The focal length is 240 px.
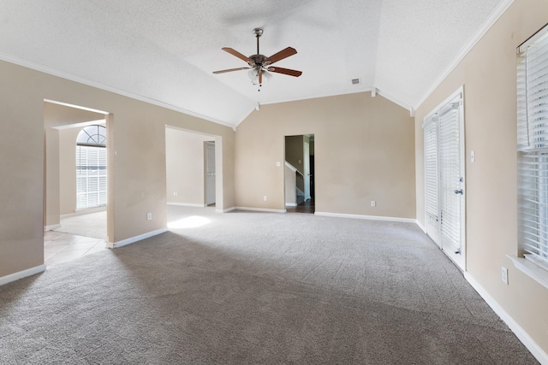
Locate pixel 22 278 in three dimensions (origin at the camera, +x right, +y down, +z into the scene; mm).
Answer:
(-2853, 1089, 2729)

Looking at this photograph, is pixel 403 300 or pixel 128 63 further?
pixel 128 63

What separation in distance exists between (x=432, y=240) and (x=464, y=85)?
2418mm

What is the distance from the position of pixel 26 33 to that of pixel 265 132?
15.4ft

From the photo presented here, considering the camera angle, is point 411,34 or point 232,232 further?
point 232,232

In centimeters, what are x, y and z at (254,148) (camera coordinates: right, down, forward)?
(-54, -96, 675)

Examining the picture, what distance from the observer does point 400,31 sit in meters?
2.85

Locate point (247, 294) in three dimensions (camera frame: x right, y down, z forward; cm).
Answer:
(-25, 108, 231)

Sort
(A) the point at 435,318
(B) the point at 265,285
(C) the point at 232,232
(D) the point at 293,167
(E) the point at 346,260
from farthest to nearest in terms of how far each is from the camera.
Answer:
(D) the point at 293,167 → (C) the point at 232,232 → (E) the point at 346,260 → (B) the point at 265,285 → (A) the point at 435,318

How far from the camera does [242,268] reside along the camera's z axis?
9.53 feet

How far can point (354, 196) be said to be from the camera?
18.6 feet

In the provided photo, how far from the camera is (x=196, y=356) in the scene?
154 cm

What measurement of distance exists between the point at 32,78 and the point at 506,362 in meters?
5.04

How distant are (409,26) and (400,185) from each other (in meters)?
3.42

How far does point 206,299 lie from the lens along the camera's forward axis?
2221mm

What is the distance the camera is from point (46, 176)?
15.8 ft

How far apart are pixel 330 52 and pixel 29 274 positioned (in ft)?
16.1

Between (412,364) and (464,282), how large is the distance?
1549mm

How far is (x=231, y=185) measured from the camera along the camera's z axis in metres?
6.95

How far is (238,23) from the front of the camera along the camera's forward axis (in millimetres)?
2898

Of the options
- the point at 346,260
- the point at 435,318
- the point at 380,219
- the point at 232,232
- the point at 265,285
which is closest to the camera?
the point at 435,318

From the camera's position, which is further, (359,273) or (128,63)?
(128,63)

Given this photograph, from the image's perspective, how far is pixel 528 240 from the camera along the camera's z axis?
1679mm
